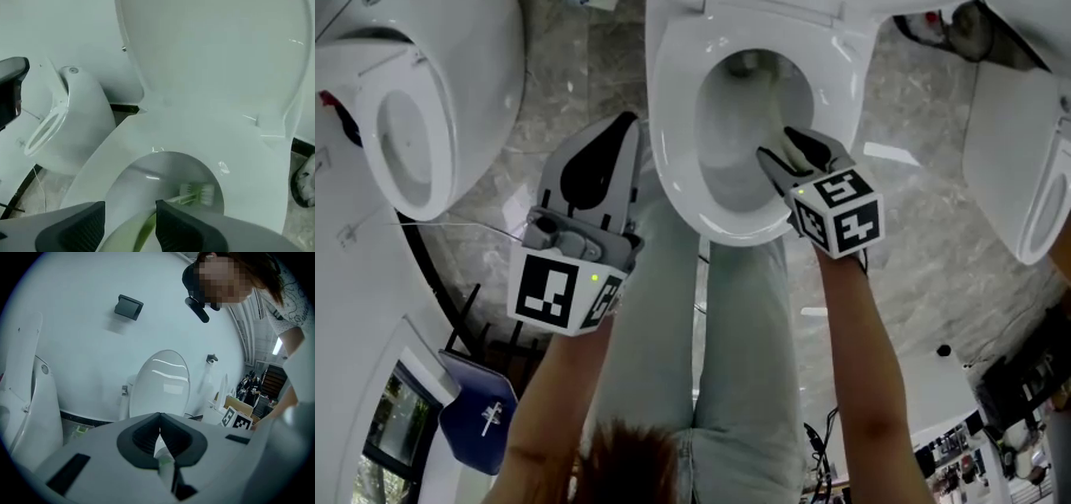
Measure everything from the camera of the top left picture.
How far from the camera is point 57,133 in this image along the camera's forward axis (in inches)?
17.75

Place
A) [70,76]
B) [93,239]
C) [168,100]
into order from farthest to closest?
1. [70,76]
2. [168,100]
3. [93,239]

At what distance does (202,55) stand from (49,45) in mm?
1341

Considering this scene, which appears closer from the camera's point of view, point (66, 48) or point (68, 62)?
point (66, 48)

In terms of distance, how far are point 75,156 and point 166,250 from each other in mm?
704

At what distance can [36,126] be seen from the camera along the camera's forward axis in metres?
0.852

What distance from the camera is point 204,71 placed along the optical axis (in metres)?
0.234

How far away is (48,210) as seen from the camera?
1.764 ft

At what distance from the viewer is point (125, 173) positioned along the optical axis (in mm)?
235

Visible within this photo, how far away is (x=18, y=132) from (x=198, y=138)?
1.516 meters

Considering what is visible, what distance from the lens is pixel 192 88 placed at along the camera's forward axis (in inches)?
10.52

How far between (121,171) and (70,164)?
1.918 ft

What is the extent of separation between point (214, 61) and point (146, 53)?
0.148 metres

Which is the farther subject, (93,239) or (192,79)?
(192,79)

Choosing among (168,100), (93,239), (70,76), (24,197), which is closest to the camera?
(93,239)

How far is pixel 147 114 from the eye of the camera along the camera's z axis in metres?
0.265

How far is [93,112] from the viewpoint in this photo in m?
0.613

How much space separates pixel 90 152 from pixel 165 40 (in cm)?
70.4

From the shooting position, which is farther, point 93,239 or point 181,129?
point 181,129

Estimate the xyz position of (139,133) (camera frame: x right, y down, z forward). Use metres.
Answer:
(-0.038, 0.015, 0.253)

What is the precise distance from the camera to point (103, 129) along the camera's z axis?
705 millimetres

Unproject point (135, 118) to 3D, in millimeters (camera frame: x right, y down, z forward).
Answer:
(-49, -18, 267)

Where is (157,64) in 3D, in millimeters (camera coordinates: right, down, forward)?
(4, -144, 274)
